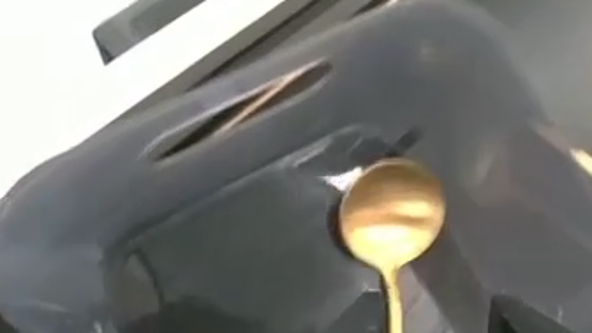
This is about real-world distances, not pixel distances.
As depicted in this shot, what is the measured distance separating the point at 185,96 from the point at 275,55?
36 mm

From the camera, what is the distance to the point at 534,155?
0.239m

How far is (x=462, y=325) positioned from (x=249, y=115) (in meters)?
0.116

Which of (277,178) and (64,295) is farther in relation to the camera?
(277,178)

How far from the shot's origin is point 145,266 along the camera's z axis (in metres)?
0.208

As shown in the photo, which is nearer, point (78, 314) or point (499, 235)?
point (78, 314)

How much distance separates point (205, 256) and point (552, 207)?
0.480 feet

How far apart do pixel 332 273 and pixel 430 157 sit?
64 millimetres

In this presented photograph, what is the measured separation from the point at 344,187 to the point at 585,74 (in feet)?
0.431

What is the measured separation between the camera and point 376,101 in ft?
0.763

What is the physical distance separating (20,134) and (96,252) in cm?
5.3

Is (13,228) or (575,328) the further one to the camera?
(575,328)

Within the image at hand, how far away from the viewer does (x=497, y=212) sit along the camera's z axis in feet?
0.761

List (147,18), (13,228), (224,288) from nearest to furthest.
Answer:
(13,228), (224,288), (147,18)

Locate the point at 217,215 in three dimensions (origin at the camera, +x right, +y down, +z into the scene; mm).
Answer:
(-28, 18, 216)

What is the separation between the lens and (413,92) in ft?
0.777

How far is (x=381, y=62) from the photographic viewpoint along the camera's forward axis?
9.21 inches

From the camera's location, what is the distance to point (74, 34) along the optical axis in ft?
0.771

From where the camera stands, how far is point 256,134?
8.51 inches

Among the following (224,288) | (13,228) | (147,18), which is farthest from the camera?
(147,18)

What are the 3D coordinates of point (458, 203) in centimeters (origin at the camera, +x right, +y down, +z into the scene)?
(6.8, 1.5, 23.1)

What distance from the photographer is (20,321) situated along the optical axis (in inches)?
7.52

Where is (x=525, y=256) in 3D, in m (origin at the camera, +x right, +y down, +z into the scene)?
(0.097, 0.038, 0.228)
